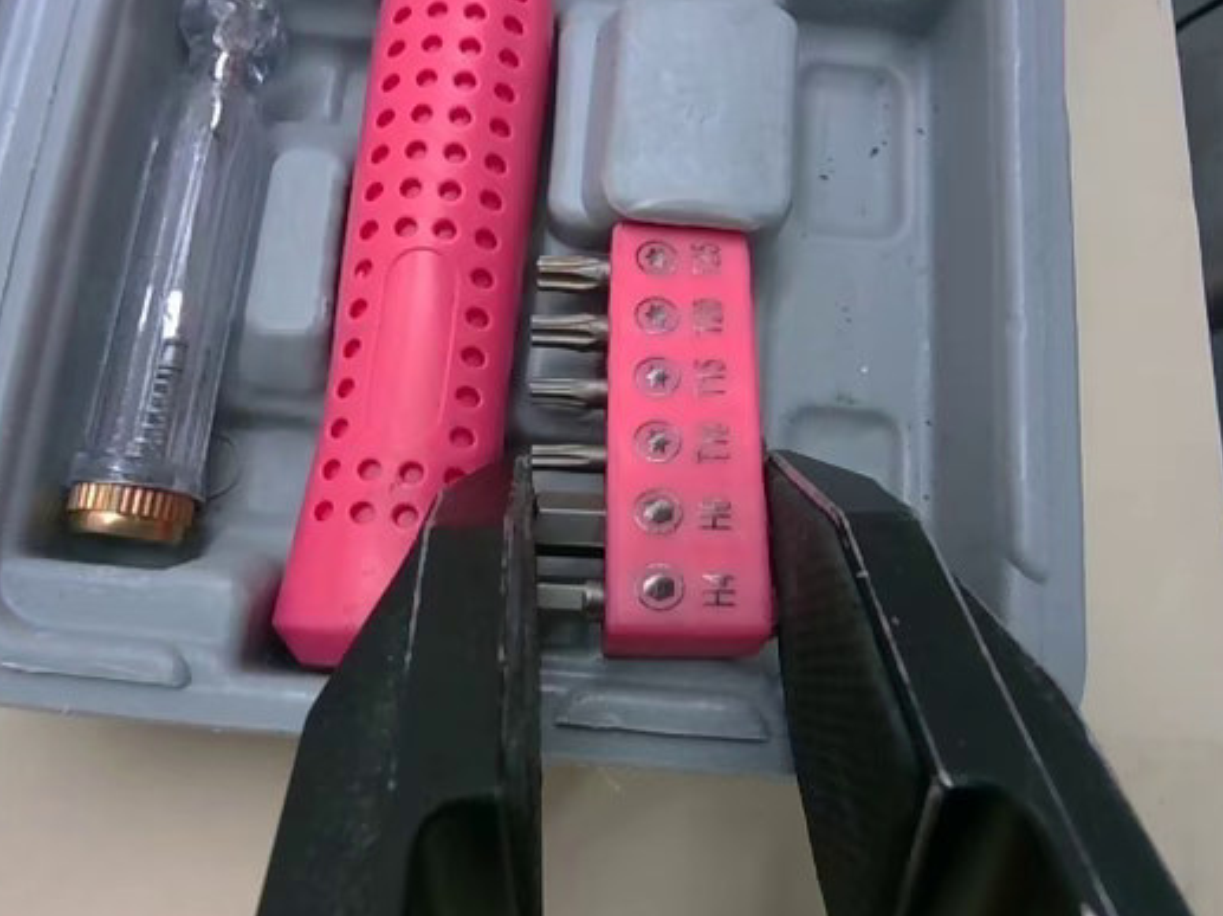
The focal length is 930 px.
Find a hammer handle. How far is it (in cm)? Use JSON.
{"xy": [445, 233], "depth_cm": 10.6}
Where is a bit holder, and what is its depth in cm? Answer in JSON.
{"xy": [691, 351], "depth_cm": 10.2}
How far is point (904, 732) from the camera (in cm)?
6.0
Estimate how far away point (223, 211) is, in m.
0.114
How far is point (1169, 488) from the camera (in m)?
0.116
